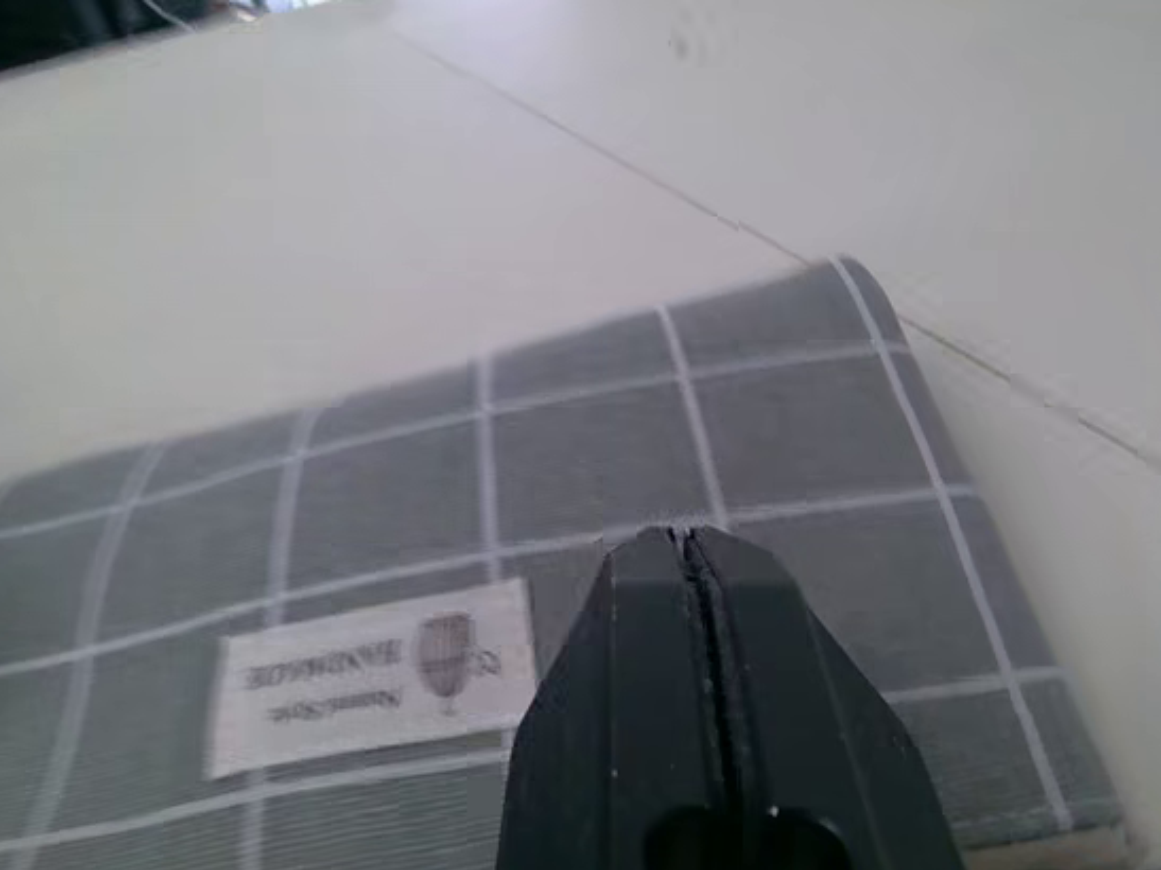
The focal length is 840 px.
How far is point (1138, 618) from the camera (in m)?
0.142
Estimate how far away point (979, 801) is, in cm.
10.9
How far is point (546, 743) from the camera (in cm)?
6.6
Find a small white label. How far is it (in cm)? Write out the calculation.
Location: (421, 669)
Opposite edges: (215, 704), (531, 650)
Size in the image = √((531 − 215)² + (704 − 650)²) = 321 px
Real size ≈ 5.1 cm
Depth = focal length × real size / size in the image = 840 × 5.1 / 321 = 13.3 cm
